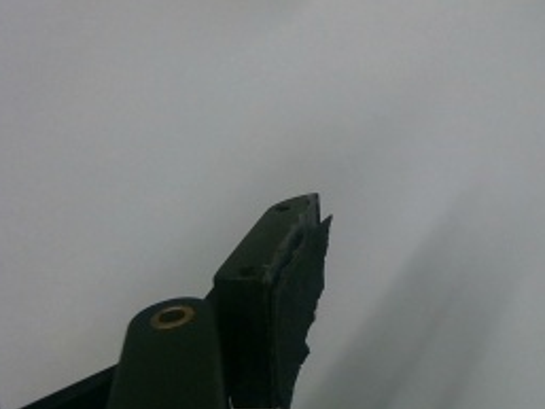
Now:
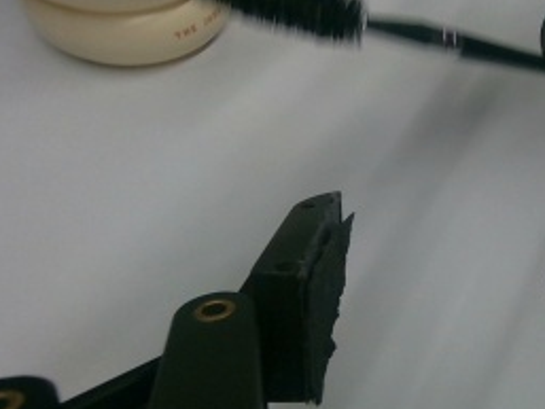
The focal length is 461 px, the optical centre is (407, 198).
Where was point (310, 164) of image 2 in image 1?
[400, 50]
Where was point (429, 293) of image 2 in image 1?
[518, 172]
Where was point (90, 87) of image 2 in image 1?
out of view
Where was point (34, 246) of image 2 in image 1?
[153, 110]
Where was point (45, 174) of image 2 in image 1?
[158, 50]
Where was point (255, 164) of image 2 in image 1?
[347, 48]
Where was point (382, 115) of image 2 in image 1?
[470, 8]
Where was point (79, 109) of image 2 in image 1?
out of view
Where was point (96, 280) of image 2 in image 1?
[207, 141]
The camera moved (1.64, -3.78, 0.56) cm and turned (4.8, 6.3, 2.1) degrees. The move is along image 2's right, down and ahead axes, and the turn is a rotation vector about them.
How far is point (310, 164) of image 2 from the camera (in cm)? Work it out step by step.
Match in image 1: (400, 50)
Lens distortion: small
Without the rotation = (400, 50) rotated by (-4.8, -6.3, -2.1) degrees = (345, 92)
Parallax in y = 92 − 164 = -72 px
Pixels from centre = 92 − 198 = -106 px
Depth = (focal length × move down − pixels from centre × move ahead) ÷ parallax = (461 × (-3.78) − (-106) × 0.56) ÷ (-72) = (-1742.58 − (-59.36)) ÷ (-72) = -1683.22 ÷ (-72) = 23.4 cm
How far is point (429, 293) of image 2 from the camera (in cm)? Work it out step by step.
Match in image 1: (518, 172)
Lens distortion: small
Without the rotation = (518, 172) rotated by (-4.8, -6.3, -2.1) degrees = (465, 208)
Parallax in y = 208 − 293 = -85 px
Pixels from centre = 208 − 198 = 10 px
Depth = (focal length × move down − pixels from centre × move ahead) ÷ parallax = (461 × (-3.78) − 10 × 0.56) ÷ (-85) = (-1742.58 − 5.6) ÷ (-85) = -1748.18 ÷ (-85) = 20.6 cm
